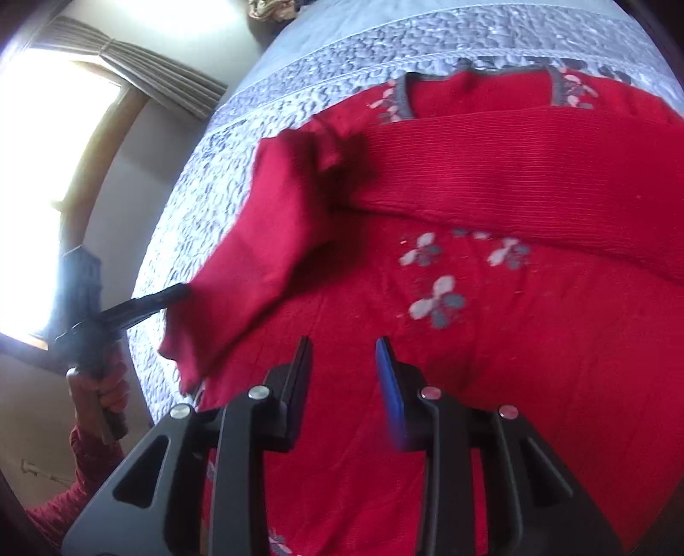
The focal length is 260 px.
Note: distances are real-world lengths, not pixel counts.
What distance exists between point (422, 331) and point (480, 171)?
0.10 metres

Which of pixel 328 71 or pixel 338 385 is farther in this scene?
pixel 328 71

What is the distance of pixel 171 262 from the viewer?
0.42 metres

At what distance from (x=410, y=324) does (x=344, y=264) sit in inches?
2.56

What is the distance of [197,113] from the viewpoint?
2.901ft

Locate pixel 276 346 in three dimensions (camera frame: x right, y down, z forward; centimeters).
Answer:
(-5.2, 5.1, 19.5)

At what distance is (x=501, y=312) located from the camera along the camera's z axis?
113 mm

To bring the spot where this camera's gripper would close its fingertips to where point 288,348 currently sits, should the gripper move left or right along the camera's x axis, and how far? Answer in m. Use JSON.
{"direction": "left", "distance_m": 0.041}

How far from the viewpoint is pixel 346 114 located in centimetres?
24.3

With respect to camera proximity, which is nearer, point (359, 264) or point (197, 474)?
point (197, 474)

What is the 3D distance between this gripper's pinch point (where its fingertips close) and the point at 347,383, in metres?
0.03

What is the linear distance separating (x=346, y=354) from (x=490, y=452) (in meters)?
0.11

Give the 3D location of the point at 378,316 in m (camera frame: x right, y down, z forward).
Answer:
(0.021, 0.021, 0.154)

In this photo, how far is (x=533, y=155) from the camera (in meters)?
0.12

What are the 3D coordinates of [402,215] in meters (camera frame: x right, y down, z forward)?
(0.040, -0.043, 0.168)

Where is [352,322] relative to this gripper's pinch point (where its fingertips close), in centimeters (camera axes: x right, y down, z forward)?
(0.5, -1.1, 3.4)

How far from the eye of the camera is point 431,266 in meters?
0.14

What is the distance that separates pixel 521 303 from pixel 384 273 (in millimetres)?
84

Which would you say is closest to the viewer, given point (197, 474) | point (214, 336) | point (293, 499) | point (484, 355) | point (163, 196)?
point (197, 474)

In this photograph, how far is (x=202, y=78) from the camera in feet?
2.63

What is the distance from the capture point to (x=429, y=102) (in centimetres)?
18.4

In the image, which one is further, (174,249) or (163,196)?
(163,196)

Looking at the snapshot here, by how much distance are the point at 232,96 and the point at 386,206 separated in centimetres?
76.1

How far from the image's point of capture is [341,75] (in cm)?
28.4

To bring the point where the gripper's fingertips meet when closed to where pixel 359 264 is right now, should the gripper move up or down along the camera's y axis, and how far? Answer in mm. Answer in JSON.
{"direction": "up", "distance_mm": 47}

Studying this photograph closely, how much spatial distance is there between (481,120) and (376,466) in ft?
0.79

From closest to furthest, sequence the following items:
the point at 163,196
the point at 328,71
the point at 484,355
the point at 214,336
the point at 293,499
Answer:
the point at 484,355
the point at 293,499
the point at 214,336
the point at 328,71
the point at 163,196
